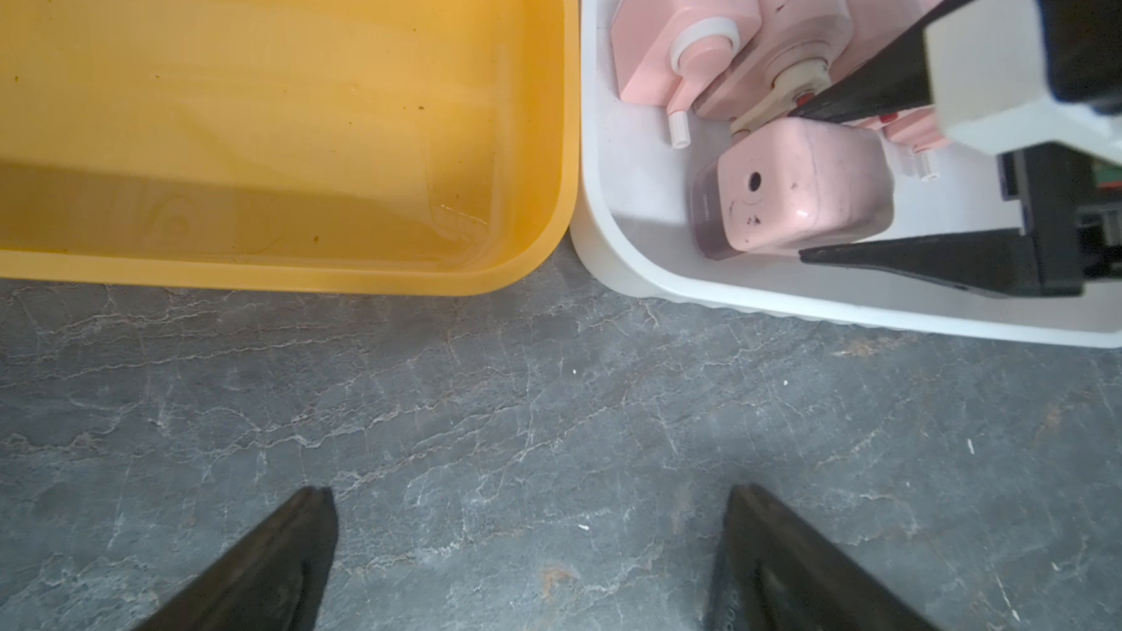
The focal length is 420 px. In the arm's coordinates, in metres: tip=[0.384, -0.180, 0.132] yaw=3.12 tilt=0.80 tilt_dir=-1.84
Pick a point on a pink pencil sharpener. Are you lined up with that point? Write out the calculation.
Pink pencil sharpener: at (792, 195)
Going straight down, the gripper lands at: (467, 447)
Error right in the picture: about 0.140 m
Error up in the picture: about 0.106 m
Picture right, in the arm's axes = (cos(yaw), sin(yaw)) = (cos(3.12), sin(3.12)) = (-1.000, 0.022)
Picture up, in the arm's axes = (-sin(yaw), cos(yaw)) = (-0.022, -1.000)
Move = error right * picture right + error up * picture up = 0.140 * (-1.000, 0.022) + 0.106 * (-0.022, -1.000) = (-0.142, -0.103) m
New position = tip + move = (0.384, -0.180) + (-0.142, -0.103) = (0.242, -0.283) m
Distance to move = sqrt((-0.142)^2 + (-0.103)^2) = 0.175 m
Lined up (within 0.02 m)? 0.175 >= 0.02, so no
